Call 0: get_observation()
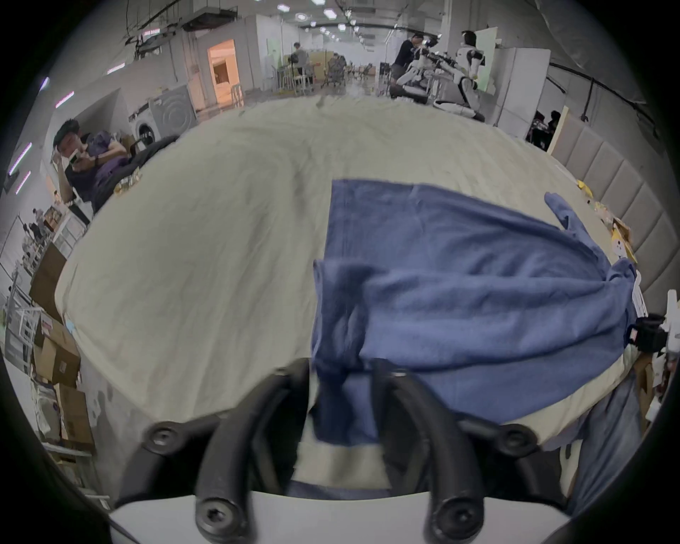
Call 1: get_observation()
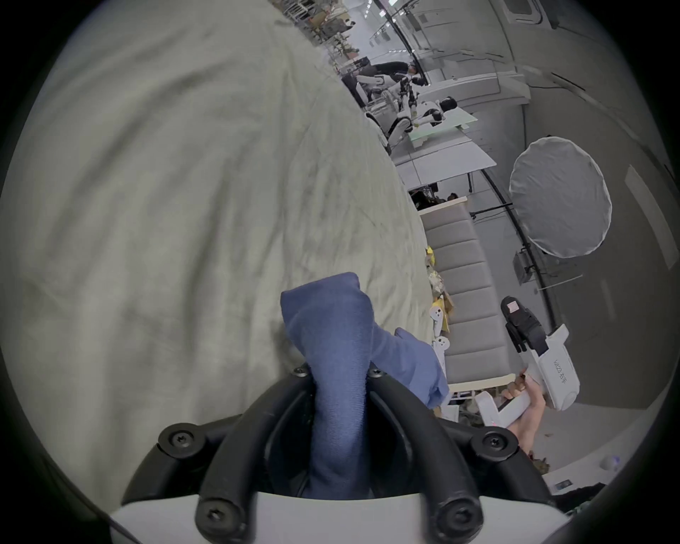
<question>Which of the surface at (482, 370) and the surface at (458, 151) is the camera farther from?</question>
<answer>the surface at (458, 151)</answer>
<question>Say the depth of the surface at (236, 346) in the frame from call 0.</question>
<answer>5.5 inches</answer>
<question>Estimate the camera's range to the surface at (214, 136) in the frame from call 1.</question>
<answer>4.0 inches</answer>
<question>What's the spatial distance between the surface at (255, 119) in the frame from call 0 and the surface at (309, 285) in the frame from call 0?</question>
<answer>25.3 inches</answer>
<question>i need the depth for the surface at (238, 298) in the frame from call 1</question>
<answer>4.3 inches</answer>
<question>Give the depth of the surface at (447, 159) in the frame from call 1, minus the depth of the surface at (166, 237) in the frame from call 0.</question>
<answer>94.0 inches</answer>
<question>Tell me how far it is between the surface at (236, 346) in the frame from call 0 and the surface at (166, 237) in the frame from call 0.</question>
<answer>7.9 inches</answer>
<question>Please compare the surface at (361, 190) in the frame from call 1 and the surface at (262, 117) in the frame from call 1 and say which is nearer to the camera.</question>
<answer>the surface at (262, 117) in the frame from call 1</answer>
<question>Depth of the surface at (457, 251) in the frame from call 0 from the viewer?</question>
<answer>7.1 inches</answer>
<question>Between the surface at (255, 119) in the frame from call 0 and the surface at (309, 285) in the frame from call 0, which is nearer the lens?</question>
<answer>the surface at (309, 285) in the frame from call 0</answer>
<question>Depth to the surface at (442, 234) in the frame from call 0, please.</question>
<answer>7.5 inches</answer>
